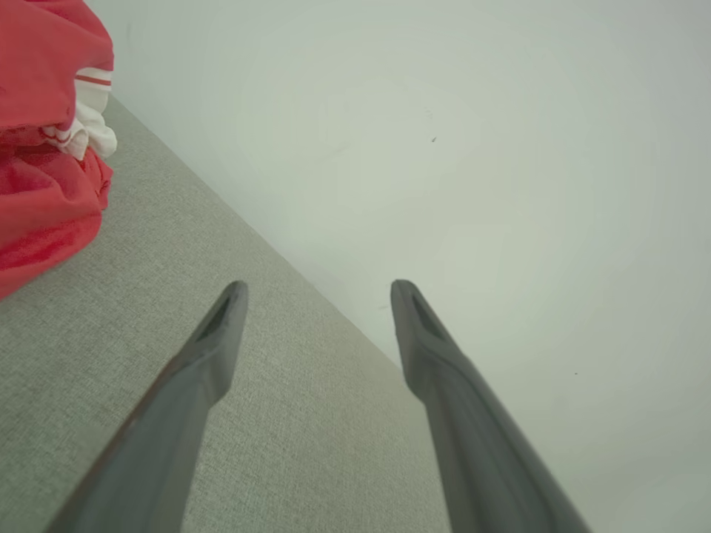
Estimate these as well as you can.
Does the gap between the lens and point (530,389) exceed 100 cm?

No

